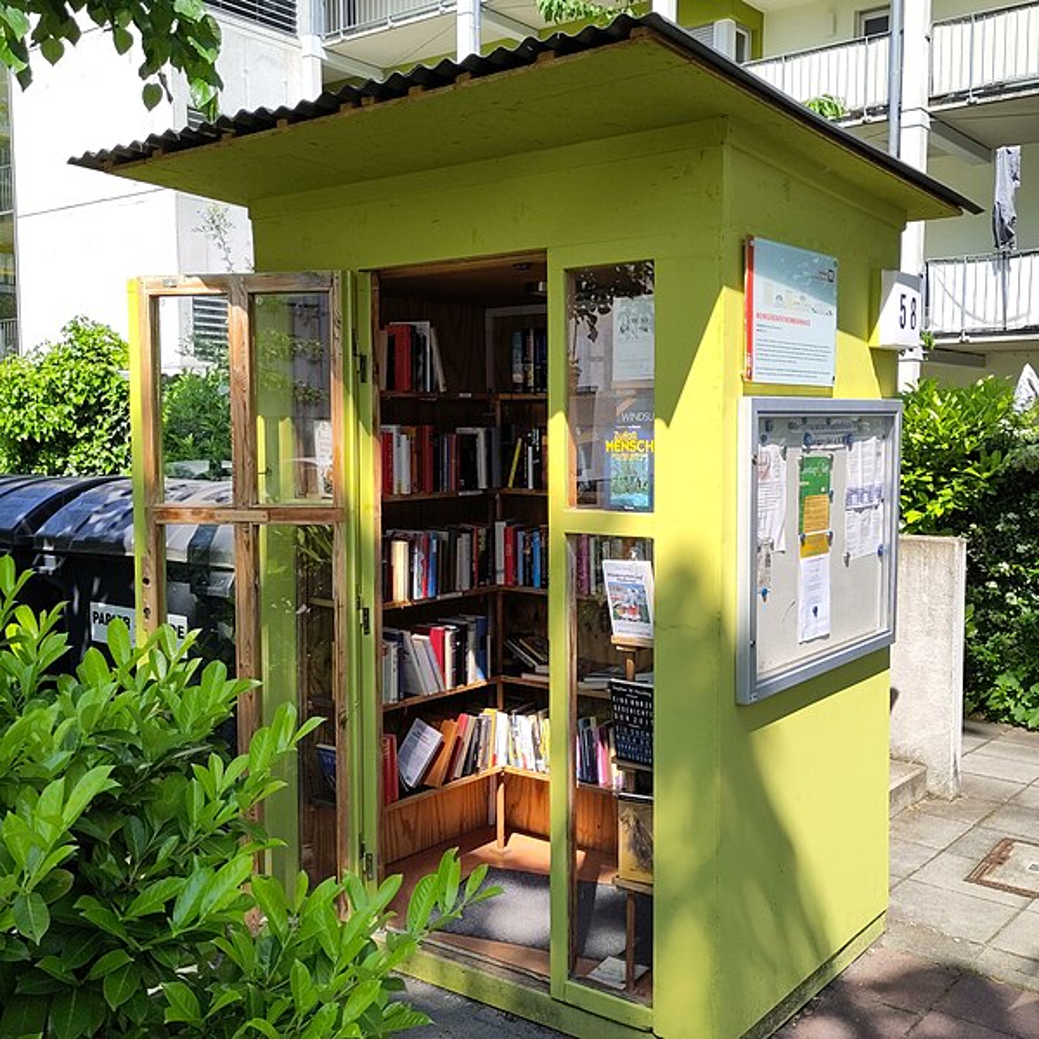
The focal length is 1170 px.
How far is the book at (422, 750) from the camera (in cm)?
526.2
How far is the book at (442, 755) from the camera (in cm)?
533.2
